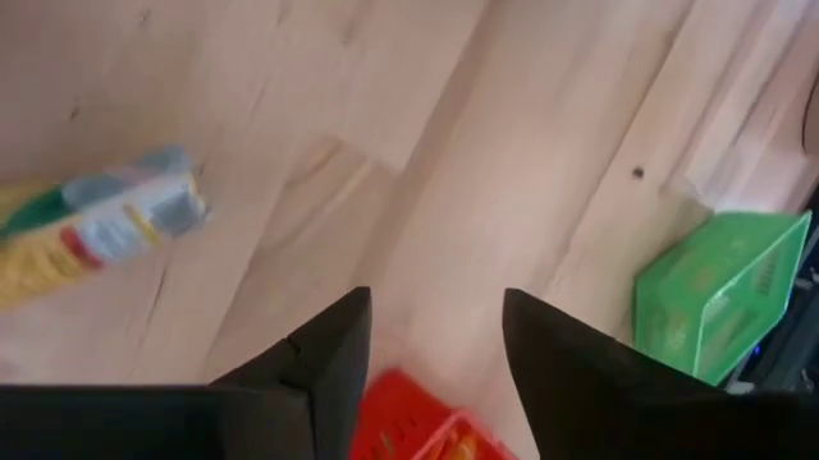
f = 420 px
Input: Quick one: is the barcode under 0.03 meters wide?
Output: Yes.
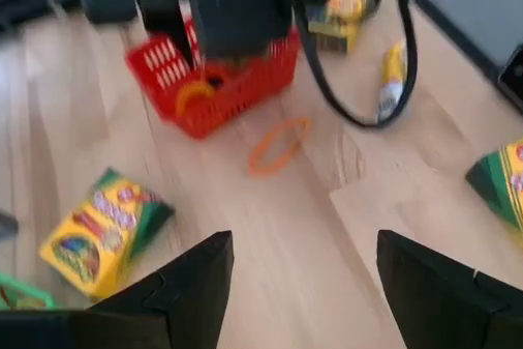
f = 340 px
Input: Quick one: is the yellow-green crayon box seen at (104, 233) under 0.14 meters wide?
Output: Yes.
